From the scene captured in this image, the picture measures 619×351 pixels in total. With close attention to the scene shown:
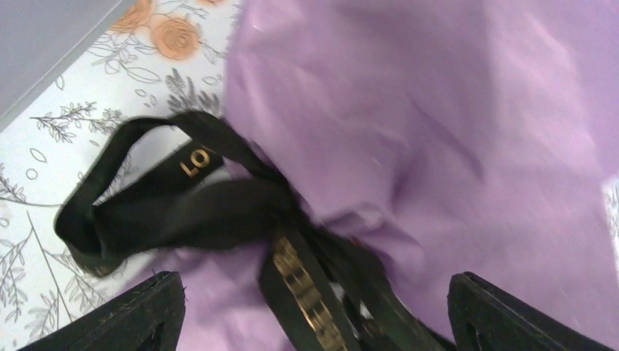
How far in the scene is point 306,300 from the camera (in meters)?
0.12

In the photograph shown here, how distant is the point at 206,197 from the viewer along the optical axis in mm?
129

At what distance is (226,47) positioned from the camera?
0.653ft

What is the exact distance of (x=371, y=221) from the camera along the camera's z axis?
5.30 inches

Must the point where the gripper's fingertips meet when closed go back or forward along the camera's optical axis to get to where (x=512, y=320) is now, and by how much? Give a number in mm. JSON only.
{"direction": "back", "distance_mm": 31}

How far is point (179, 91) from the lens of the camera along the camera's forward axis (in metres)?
0.20

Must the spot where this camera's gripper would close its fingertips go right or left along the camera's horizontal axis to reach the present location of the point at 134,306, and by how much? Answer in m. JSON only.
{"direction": "left", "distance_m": 0.042}

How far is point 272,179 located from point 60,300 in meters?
0.15

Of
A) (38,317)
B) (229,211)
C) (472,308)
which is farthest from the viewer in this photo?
(38,317)

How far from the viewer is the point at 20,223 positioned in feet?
0.59

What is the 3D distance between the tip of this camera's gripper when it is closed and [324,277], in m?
0.03

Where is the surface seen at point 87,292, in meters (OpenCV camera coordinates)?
(-0.129, 0.068, 0.180)

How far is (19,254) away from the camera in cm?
17.9

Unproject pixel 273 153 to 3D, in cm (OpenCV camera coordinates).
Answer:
(-1.6, -0.9, 13.1)

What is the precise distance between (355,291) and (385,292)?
1.2 cm

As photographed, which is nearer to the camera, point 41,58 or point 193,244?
point 193,244

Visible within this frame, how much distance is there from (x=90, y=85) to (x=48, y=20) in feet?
0.14

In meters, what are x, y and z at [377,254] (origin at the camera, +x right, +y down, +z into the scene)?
(0.029, 0.034, 0.136)

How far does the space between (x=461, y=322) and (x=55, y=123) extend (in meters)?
0.23

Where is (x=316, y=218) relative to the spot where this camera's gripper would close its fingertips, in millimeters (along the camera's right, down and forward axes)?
(0, -16, 38)

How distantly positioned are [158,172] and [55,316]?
0.10m

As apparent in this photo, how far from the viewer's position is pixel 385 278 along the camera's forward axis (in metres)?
0.13

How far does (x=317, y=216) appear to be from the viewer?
13.3 centimetres

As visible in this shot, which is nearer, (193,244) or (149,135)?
(193,244)

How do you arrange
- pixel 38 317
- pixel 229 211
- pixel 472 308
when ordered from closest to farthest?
pixel 472 308
pixel 229 211
pixel 38 317

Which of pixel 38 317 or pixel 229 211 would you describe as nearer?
pixel 229 211

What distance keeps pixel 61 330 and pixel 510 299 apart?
3.74 inches
